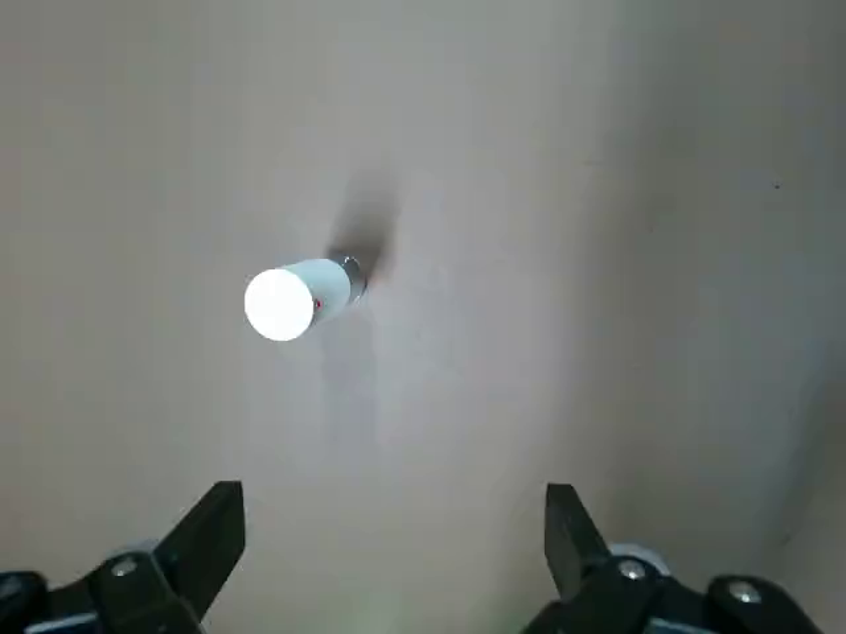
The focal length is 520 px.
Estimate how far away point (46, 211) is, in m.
0.613
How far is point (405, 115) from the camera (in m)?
0.546
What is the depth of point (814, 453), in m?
0.563
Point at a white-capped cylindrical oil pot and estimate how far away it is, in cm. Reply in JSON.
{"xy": [298, 296], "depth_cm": 41.5}
